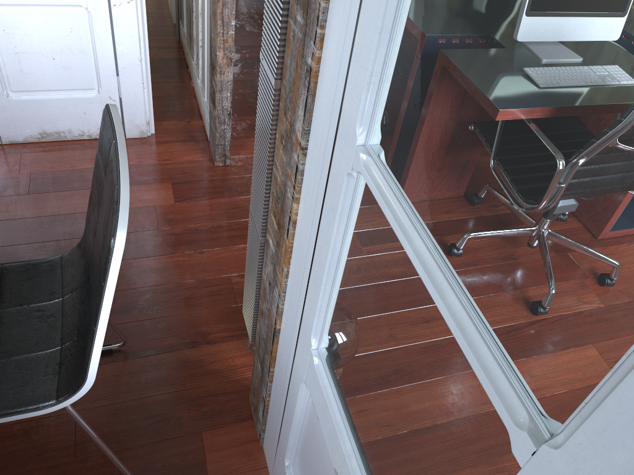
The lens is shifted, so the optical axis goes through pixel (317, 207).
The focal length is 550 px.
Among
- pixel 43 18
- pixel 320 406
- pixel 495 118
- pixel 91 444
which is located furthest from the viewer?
pixel 43 18

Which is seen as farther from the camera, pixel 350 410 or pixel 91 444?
pixel 91 444

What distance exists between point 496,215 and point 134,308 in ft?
5.41

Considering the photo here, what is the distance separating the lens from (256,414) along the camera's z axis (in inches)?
62.6

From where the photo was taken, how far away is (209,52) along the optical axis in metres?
2.38

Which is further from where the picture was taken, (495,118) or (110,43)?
(110,43)

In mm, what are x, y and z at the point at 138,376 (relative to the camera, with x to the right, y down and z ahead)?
(-552, 524, 1693)

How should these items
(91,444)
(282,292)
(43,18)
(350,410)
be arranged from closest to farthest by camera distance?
(350,410) → (282,292) → (91,444) → (43,18)

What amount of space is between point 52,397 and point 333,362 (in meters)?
0.62

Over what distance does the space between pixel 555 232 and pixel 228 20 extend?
1900 millimetres

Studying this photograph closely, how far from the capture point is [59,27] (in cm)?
219

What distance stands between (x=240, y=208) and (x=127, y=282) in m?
0.58

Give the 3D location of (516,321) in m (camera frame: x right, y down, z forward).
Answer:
(0.16, 0.09, 0.45)

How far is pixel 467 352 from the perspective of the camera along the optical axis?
1.63 ft

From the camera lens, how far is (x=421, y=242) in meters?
0.58

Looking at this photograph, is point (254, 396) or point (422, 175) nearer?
point (422, 175)

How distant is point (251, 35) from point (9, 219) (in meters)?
2.04

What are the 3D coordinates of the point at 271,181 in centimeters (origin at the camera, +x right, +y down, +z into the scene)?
(-9, -5, 113)

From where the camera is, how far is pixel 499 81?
44 cm

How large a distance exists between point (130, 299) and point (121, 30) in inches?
43.6

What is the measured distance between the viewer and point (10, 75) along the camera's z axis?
2.25 metres

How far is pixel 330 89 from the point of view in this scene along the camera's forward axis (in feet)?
2.51

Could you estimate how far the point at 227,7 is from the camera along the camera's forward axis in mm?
2042
